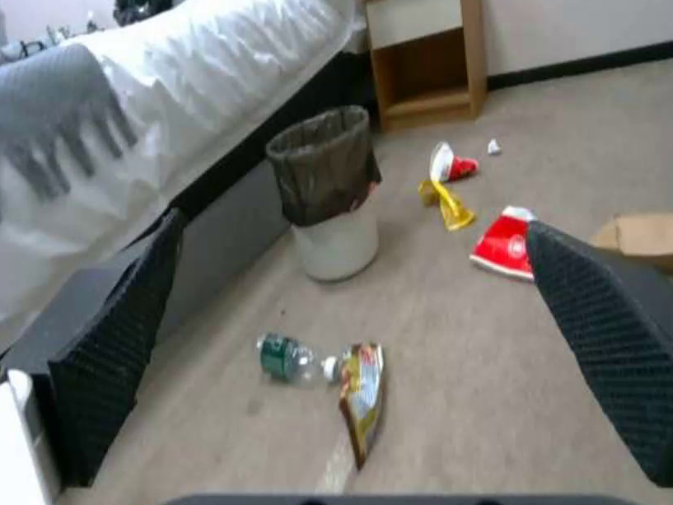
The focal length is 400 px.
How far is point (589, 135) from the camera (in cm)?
115.9
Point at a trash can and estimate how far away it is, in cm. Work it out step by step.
Position in the image: (321, 156)
Edge pixels: (282, 209), (379, 182)
Apparent size = √((379 − 282)² + (209 − 182)²) = 101 px
Physical size ≈ 22.8 cm
Depth = focal length × physical size ÷ apparent size = 400 × 22.8 ÷ 101 = 90.3 cm
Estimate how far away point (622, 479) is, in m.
0.469
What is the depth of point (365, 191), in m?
0.909
